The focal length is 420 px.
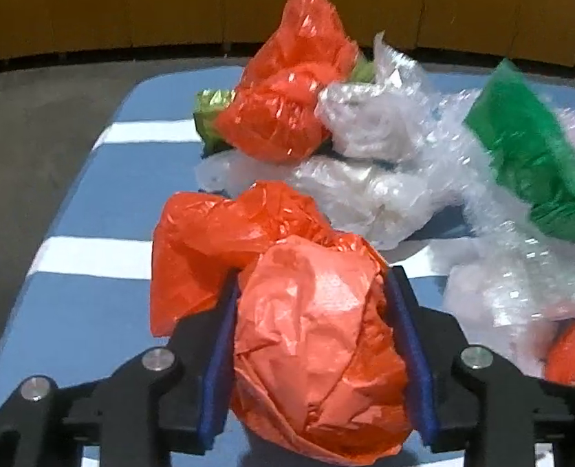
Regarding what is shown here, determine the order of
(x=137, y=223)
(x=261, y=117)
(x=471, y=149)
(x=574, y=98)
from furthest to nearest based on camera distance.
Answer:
1. (x=574, y=98)
2. (x=137, y=223)
3. (x=261, y=117)
4. (x=471, y=149)

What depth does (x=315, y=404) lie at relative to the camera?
0.087 m

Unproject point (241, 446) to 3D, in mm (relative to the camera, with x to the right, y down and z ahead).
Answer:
(-20, 90, 161)

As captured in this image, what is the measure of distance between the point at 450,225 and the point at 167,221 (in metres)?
0.176

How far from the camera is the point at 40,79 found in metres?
1.454

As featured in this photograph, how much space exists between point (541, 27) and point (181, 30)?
144.7 centimetres

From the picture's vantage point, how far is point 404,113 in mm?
208

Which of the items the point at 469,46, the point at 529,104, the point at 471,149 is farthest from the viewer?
the point at 469,46

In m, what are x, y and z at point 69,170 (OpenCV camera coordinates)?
(-0.624, -0.161, 1.079)

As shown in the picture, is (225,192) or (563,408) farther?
(225,192)

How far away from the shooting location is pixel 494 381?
68 millimetres

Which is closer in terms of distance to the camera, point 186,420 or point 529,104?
point 186,420

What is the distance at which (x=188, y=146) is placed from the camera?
0.303 metres

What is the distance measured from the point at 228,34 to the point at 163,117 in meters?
1.279

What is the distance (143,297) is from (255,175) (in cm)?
8.9

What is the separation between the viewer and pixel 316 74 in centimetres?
21.4

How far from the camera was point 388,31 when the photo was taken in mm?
1417

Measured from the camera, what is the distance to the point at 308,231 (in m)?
0.134

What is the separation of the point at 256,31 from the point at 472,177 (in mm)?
1464

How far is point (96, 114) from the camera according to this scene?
126.6cm

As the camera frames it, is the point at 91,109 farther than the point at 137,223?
Yes

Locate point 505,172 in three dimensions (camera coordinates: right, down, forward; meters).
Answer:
(0.089, -0.023, 0.156)

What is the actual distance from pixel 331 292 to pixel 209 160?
0.553 ft
